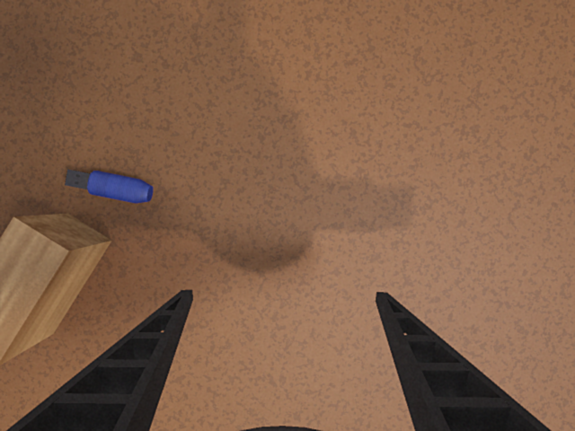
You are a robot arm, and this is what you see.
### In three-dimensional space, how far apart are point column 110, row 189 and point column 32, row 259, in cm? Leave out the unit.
4.6

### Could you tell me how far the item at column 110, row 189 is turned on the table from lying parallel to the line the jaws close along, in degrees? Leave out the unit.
11

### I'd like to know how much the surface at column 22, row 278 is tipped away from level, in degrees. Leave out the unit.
0

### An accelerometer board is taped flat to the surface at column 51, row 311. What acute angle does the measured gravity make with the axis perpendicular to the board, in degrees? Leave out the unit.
90

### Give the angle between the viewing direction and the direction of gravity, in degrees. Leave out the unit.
3

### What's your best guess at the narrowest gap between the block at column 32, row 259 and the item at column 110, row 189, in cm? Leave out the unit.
1.5

